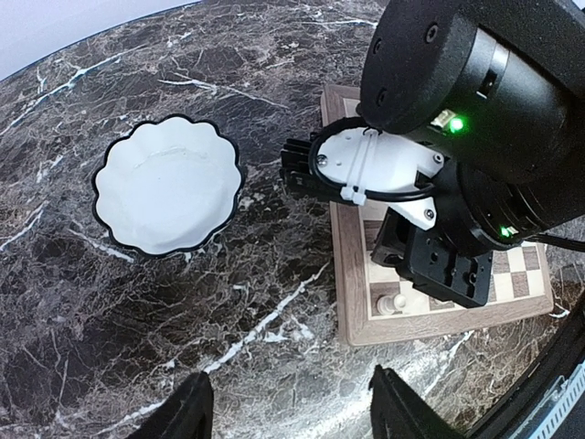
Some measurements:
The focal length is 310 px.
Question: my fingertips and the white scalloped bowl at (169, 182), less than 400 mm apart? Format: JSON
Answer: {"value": true}

